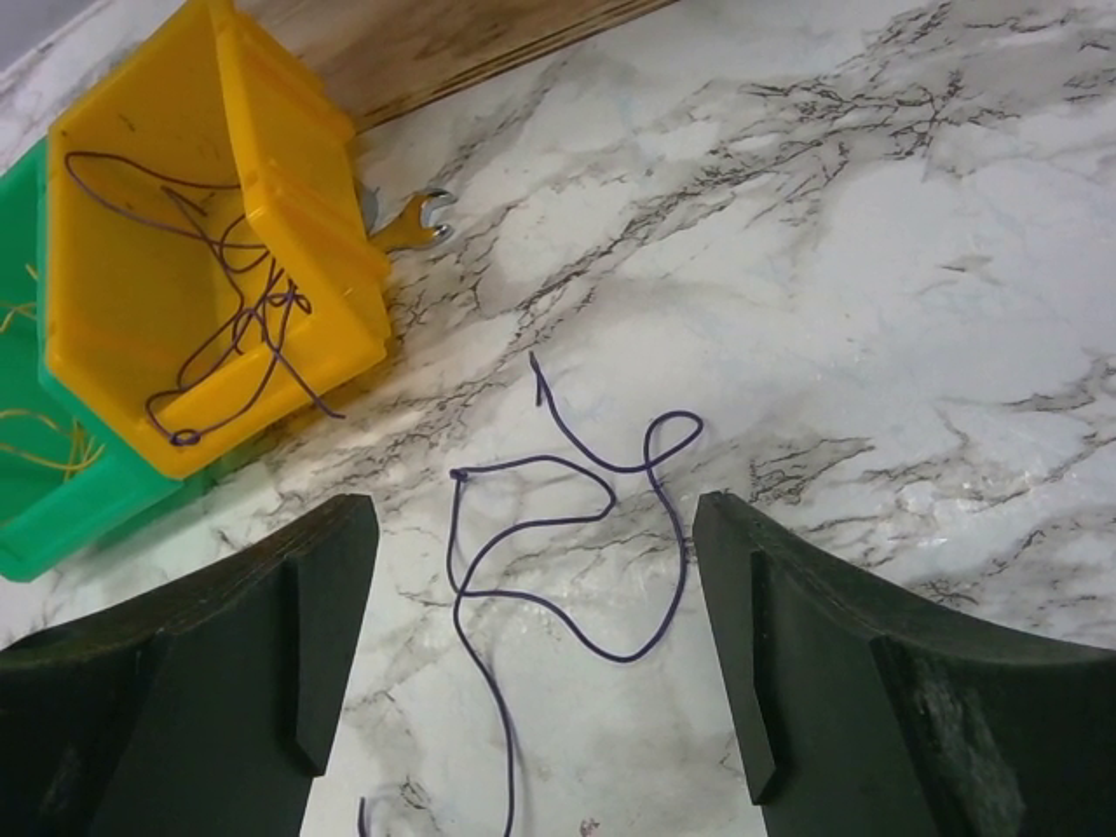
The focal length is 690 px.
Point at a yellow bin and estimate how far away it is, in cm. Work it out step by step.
Location: (183, 103)
Opposite edges: (60, 379), (350, 123)
Apparent size = sqrt((350 - 60)^2 + (379 - 123)^2) = 387 px
Physical size: about 17.5 cm
Depth = focal length * physical size / apparent size = 690 * 17.5 / 387 = 31.2 cm
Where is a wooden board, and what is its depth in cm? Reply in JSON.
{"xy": [389, 56], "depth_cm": 35.2}
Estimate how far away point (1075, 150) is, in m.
0.22
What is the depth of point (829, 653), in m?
0.08
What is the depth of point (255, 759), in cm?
9.2
